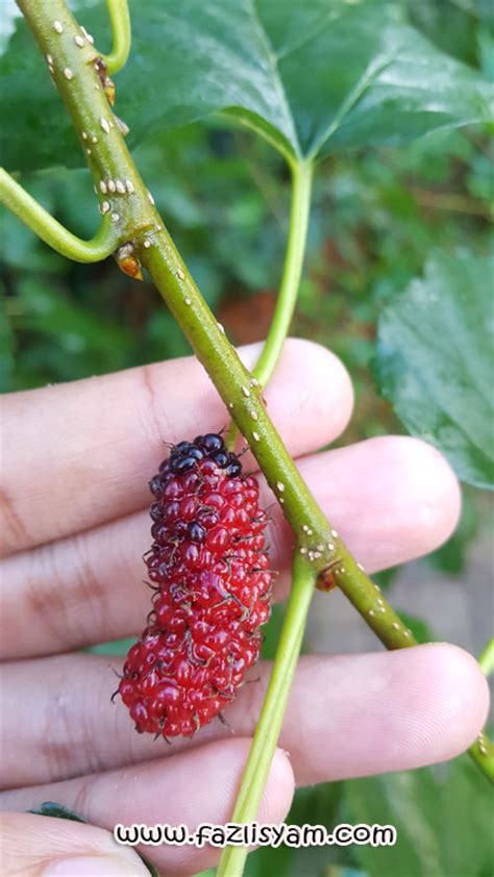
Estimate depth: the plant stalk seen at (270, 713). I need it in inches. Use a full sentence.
Seen from the camera, the plant stalk seen at (270, 713) lies at a depth of 7.2 in.

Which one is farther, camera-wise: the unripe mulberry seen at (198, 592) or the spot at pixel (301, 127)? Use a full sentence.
Looking at the unripe mulberry seen at (198, 592) and the spot at pixel (301, 127), the one further back is the spot at pixel (301, 127).

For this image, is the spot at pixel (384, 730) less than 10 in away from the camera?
Yes

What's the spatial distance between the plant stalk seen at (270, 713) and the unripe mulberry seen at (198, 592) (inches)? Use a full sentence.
Taking depth into account, the plant stalk seen at (270, 713) and the unripe mulberry seen at (198, 592) are 0.8 in apart.

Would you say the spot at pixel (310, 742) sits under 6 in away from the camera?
No

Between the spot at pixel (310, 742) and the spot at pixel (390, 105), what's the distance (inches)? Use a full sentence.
Taking depth into account, the spot at pixel (310, 742) and the spot at pixel (390, 105) are 4.6 in apart.

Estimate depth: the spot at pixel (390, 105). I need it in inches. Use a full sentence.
In this image, the depth of the spot at pixel (390, 105) is roughly 8.6 in.

